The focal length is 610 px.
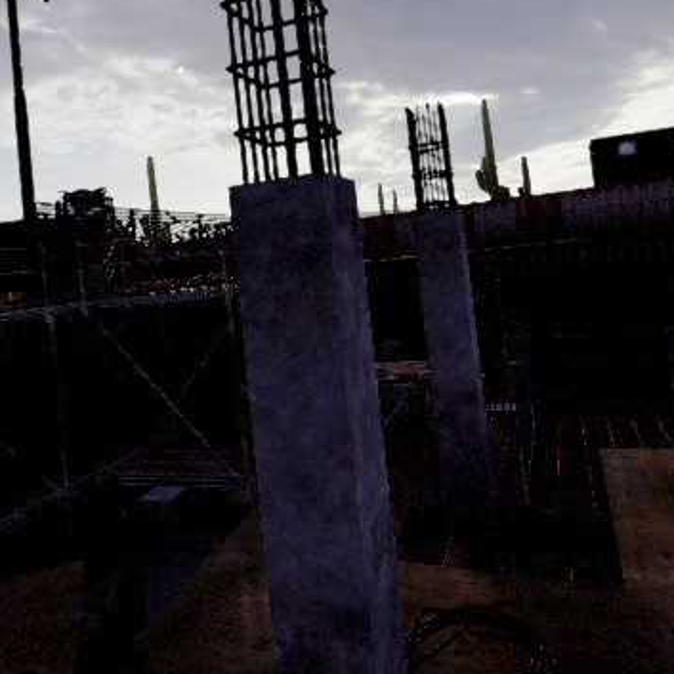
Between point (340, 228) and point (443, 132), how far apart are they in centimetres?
519

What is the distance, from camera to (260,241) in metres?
3.52

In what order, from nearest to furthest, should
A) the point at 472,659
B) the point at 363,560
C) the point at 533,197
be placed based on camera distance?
the point at 363,560
the point at 472,659
the point at 533,197

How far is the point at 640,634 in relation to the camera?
5.94 metres

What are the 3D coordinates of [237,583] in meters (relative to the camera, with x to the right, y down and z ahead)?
(-1.13, 2.72, 7.61)

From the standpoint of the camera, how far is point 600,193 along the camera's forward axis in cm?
2718

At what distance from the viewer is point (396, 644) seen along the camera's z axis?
13.4 ft

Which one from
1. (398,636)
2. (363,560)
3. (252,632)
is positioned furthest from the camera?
(252,632)

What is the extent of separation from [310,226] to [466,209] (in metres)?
27.3

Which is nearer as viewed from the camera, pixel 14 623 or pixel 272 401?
pixel 272 401

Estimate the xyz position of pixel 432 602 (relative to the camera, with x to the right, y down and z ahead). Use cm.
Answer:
(98, 260, 679)

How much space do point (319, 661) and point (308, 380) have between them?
157 cm

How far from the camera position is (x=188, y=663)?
6274 millimetres

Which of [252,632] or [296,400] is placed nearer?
[296,400]

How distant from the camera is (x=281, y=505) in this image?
3735mm

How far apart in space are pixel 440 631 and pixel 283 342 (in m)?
4.03

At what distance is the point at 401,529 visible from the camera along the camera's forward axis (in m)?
9.26

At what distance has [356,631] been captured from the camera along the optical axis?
3693mm

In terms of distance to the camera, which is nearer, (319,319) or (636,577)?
(319,319)

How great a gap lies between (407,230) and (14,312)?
69.5 feet

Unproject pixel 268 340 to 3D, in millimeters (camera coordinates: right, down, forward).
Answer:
(-393, -8, 3603)

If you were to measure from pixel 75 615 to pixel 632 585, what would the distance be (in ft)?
19.6

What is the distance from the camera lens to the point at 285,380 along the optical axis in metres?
3.61
